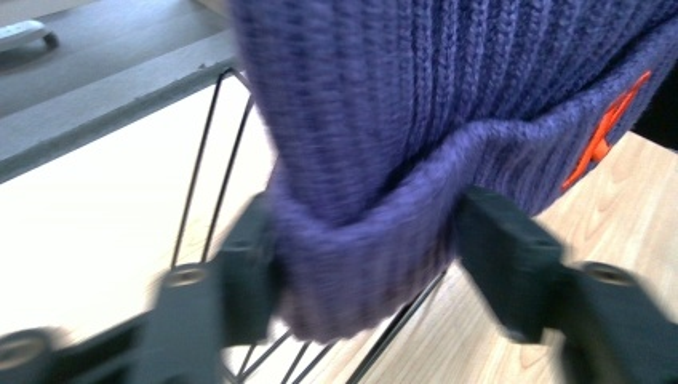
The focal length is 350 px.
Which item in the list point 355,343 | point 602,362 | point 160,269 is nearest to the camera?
point 602,362

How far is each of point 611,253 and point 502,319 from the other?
366 mm

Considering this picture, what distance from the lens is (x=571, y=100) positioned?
0.111m

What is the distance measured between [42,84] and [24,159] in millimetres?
382

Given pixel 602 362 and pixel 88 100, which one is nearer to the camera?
pixel 602 362

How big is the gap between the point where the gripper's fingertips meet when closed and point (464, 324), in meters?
0.233

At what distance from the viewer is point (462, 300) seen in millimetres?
308

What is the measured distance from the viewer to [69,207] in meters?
0.333

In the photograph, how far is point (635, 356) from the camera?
0.158 ft

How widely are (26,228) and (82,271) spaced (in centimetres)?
7.8

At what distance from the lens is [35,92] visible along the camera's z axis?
1.266 meters

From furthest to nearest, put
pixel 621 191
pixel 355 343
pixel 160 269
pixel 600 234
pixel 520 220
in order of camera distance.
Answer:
pixel 621 191 > pixel 600 234 > pixel 160 269 > pixel 355 343 > pixel 520 220

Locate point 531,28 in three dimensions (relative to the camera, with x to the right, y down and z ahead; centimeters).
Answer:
(5.1, -4.3, 9.0)

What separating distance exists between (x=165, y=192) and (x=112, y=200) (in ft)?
0.163

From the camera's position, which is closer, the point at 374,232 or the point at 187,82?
the point at 374,232

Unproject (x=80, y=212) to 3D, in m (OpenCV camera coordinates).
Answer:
(-0.248, 0.020, 0.331)

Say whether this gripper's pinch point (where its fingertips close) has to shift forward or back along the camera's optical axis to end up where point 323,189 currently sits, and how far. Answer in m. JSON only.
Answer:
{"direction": "back", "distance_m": 0.026}

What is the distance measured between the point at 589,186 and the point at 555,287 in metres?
0.419

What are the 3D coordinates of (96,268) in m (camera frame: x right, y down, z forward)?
(-0.210, 0.067, 0.299)

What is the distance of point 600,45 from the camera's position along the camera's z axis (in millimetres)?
104

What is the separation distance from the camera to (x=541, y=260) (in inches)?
2.71

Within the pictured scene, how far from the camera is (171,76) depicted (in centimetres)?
139.2

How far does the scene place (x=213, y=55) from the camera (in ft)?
4.948

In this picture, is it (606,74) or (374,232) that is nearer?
(374,232)

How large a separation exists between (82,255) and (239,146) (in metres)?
0.182

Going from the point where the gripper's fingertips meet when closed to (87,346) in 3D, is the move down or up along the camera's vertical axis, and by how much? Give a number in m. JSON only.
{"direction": "down", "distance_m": 0.020}

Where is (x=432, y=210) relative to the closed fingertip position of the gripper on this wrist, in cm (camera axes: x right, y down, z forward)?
(1.6, -0.1, -1.4)
